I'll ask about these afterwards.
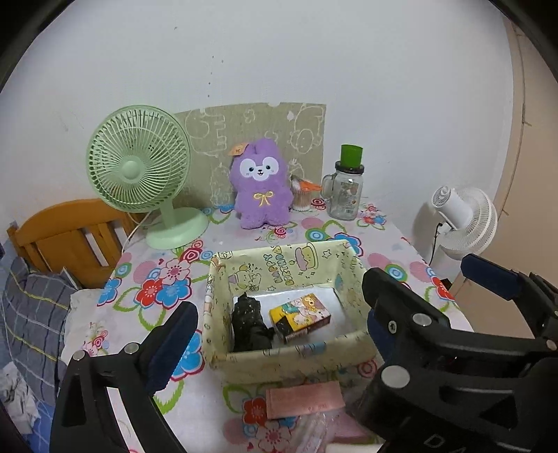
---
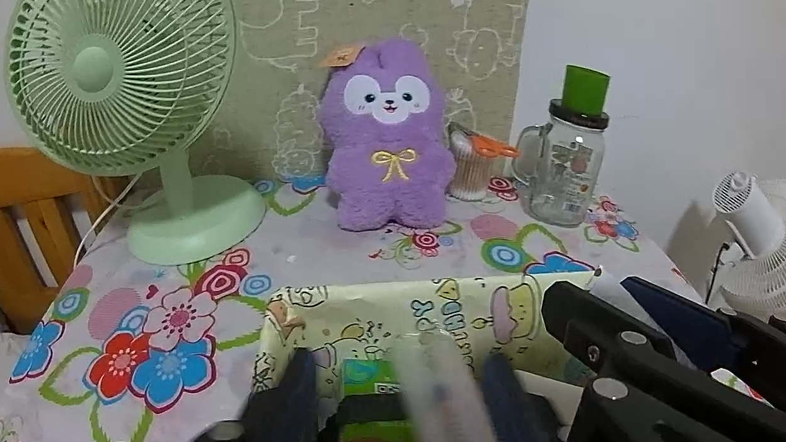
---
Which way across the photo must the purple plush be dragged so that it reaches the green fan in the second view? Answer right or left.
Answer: left
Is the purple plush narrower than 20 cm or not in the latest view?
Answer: yep
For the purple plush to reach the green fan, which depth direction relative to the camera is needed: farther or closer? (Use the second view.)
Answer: closer
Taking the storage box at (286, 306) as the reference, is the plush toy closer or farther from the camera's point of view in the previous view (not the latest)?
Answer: farther
